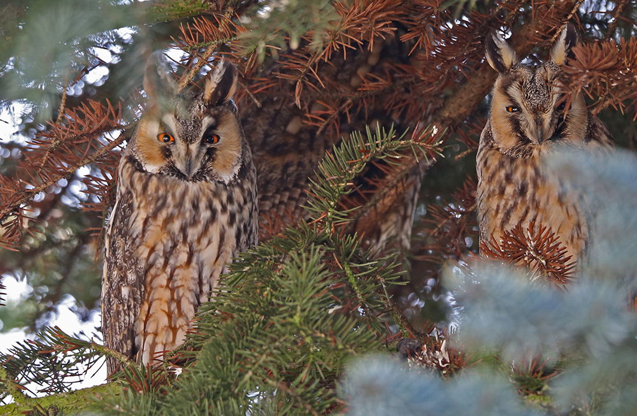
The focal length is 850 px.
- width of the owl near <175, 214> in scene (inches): 5
